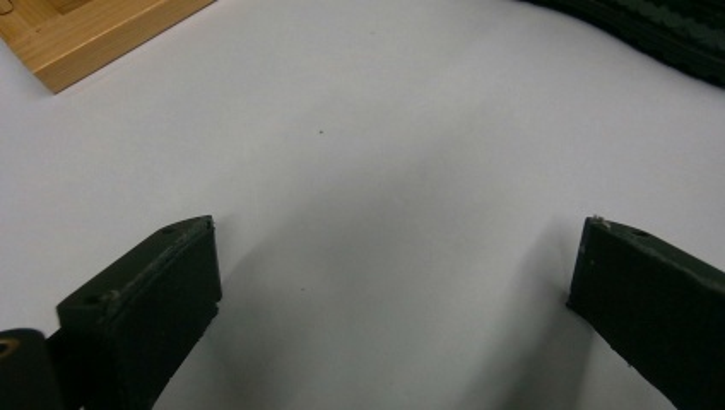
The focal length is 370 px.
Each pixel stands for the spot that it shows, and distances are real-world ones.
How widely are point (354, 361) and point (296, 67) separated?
115 millimetres

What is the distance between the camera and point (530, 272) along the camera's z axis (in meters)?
0.12

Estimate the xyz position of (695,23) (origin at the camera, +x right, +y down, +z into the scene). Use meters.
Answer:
(0.136, -0.074, 0.151)

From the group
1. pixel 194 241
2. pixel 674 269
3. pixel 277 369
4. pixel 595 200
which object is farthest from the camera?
pixel 595 200

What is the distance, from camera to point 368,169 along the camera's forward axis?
0.439 ft

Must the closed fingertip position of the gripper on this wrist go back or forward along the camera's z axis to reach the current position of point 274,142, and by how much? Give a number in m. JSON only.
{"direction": "forward", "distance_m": 0.025}

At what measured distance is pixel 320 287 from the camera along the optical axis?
0.384ft

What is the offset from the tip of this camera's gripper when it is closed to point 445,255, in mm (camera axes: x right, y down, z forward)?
(17, 9, 7)

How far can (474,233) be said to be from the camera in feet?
0.41

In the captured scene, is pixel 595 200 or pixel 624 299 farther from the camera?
pixel 595 200

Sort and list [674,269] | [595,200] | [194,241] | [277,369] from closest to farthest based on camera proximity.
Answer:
[674,269]
[194,241]
[277,369]
[595,200]

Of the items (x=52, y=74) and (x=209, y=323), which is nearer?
(x=209, y=323)

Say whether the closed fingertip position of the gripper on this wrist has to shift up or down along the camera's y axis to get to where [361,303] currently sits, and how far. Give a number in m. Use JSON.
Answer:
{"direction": "down", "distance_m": 0.023}

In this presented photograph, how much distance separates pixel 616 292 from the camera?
2.94 inches

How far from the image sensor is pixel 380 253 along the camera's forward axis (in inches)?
4.77

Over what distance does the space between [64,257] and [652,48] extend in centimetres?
23.8

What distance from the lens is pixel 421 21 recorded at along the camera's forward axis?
164 millimetres

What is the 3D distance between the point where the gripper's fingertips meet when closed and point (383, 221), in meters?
0.01

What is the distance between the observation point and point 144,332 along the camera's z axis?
2.55 inches

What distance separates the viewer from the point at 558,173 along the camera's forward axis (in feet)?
0.43

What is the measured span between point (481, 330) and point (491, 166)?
57 millimetres

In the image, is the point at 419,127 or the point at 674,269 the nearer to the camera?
the point at 674,269

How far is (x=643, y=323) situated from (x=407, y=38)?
0.443ft

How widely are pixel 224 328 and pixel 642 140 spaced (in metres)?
0.16

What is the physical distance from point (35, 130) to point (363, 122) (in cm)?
12.6

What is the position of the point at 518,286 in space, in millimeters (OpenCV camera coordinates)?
(49, 25, 116)

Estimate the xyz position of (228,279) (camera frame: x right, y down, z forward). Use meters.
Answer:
(-0.039, 0.022, 0.109)
